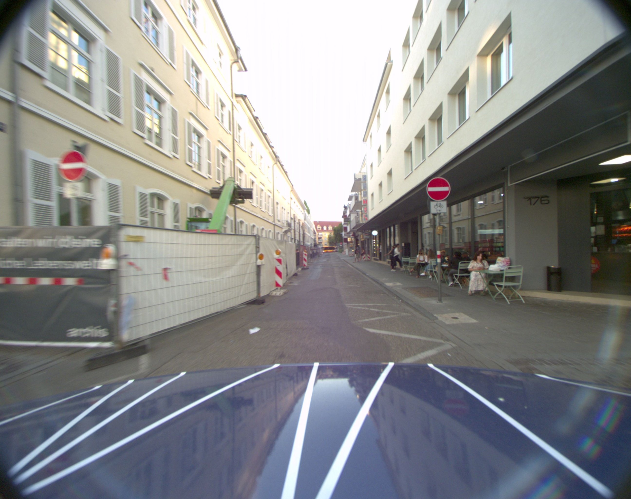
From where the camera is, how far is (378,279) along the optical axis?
11.6 m

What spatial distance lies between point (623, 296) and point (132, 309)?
35.0 ft

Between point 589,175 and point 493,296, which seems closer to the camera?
point 589,175

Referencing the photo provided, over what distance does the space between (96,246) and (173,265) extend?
1.09m

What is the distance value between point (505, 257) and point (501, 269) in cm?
48

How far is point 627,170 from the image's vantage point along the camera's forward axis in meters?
4.55

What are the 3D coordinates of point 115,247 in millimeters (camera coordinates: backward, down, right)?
(-3202, -64, -2915)

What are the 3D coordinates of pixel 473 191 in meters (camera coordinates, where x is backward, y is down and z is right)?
(-7.21, -1.98, 5.11)

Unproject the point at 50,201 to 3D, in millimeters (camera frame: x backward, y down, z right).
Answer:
(-5399, -1239, -6495)

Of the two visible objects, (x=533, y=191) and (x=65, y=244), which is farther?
(x=533, y=191)

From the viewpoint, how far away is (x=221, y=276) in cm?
516

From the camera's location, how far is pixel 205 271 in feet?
15.5

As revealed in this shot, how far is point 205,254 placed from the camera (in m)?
4.66

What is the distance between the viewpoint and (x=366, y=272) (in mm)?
15141

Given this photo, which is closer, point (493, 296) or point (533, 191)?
point (533, 191)

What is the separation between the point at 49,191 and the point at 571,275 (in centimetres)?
1292

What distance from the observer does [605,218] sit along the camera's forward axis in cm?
710

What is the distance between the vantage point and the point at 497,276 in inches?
227

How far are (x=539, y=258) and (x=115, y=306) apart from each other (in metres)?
8.90

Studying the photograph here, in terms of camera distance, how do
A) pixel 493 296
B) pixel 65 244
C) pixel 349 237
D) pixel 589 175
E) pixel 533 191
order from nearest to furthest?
pixel 65 244
pixel 589 175
pixel 533 191
pixel 493 296
pixel 349 237

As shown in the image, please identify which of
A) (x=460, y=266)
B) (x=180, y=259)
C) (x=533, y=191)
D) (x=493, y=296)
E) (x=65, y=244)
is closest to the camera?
(x=65, y=244)

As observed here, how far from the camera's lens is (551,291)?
5.42 meters

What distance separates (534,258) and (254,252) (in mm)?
7295
